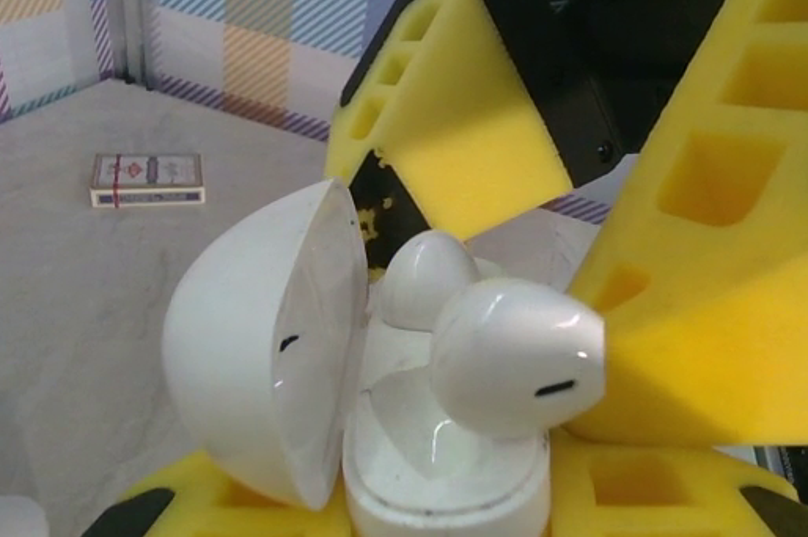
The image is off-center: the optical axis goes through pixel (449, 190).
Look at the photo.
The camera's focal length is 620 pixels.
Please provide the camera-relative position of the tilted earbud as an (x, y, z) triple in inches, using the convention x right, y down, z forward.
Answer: (0.2, 0.6, 2.1)
